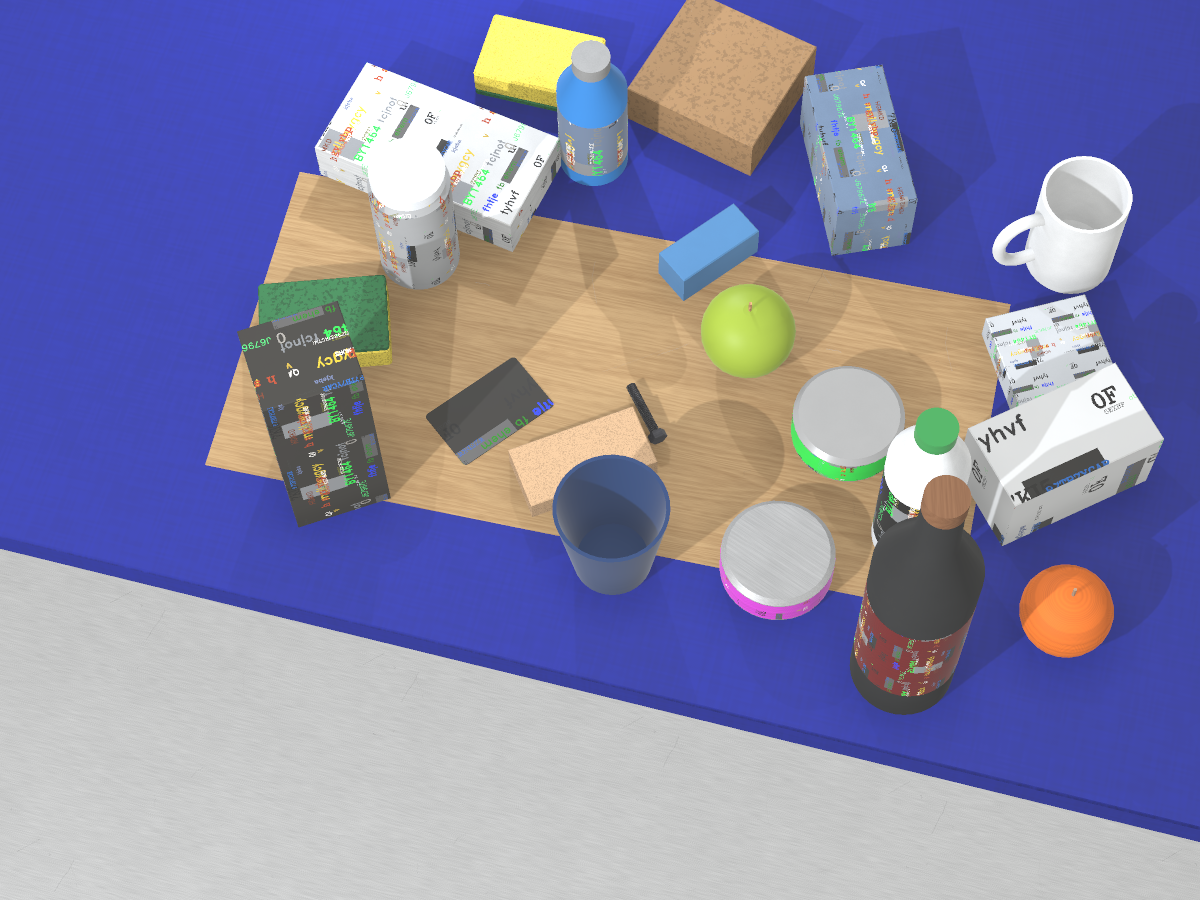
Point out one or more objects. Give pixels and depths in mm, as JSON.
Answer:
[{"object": "mug", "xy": [1065, 246], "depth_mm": 1887}, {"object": "box", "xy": [316, 412], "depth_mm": 1717}]

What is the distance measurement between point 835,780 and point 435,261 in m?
0.967

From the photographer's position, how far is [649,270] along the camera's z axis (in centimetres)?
196.1

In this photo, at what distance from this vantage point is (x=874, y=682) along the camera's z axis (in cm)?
176.3

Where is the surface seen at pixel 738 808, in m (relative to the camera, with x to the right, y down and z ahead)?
(0.148, 0.384, 2.640)

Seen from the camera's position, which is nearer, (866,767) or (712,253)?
(712,253)

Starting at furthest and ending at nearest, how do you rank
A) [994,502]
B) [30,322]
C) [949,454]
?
1. [30,322]
2. [994,502]
3. [949,454]

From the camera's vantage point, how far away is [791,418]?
1.902 metres

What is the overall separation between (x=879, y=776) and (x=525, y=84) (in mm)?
986

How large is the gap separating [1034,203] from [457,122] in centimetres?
46.8

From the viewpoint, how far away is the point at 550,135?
6.455 ft

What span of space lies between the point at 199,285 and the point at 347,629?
12.39 inches

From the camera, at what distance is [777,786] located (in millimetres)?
2649

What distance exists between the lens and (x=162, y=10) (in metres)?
2.076

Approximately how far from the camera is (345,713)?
8.833ft

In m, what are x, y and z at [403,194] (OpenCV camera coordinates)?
(-0.146, -0.190, 1.838)

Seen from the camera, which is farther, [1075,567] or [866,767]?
[866,767]

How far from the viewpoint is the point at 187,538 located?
1867 mm
